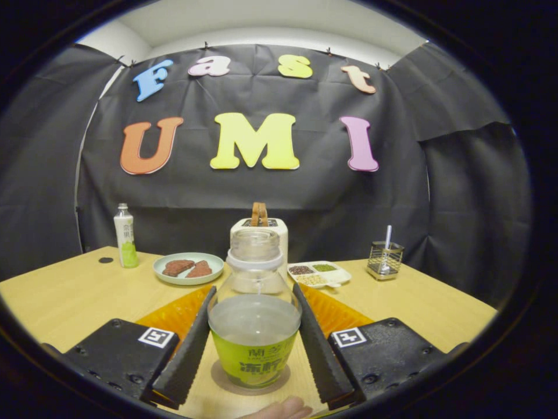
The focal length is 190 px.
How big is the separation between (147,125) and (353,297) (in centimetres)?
101.7

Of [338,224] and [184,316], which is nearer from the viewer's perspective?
[184,316]

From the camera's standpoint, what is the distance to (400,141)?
2.423 ft

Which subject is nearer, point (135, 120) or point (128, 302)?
point (128, 302)

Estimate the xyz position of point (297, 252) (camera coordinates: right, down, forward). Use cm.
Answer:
(7.1, 17.9, 66.4)

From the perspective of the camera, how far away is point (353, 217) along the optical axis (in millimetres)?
695

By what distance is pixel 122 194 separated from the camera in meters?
0.571

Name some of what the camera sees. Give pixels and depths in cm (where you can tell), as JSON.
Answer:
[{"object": "bottle", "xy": [254, 314], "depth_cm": 8.2}, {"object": "coaster", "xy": [225, 382]}]

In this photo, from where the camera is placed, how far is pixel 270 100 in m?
0.690

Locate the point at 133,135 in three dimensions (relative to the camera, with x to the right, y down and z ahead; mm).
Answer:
(-632, -390, 582)

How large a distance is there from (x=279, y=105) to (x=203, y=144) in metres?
0.382

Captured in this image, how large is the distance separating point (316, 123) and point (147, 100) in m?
0.831

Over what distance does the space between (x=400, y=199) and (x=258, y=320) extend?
0.870m

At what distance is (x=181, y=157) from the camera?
623 mm

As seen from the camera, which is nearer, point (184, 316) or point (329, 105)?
point (184, 316)

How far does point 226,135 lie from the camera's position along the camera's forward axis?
65.7 centimetres

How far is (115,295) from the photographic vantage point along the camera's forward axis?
9.16 inches

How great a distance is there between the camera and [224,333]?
7.8cm
